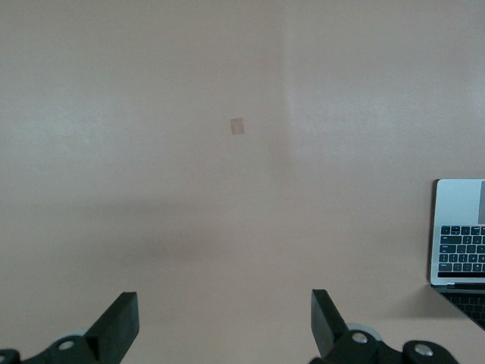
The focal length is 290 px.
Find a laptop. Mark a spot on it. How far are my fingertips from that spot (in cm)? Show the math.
Where the fingertips would meet: pixel (226, 296), depth ≈ 16.4 cm
Laptop: pixel (457, 265), depth ≈ 56.6 cm
Forward = object depth − fingertip depth = 56.6 − 16.4 = 40.2 cm
Right of the fingertips ≈ 42.4 cm
Down from the fingertips ≈ 9.3 cm
Distance = √(forward² + right² + down²) = √(40.2² + 42.4² + 9.3²) = 59.2 cm
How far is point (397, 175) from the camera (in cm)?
55.5
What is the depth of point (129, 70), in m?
0.54
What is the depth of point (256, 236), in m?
0.57
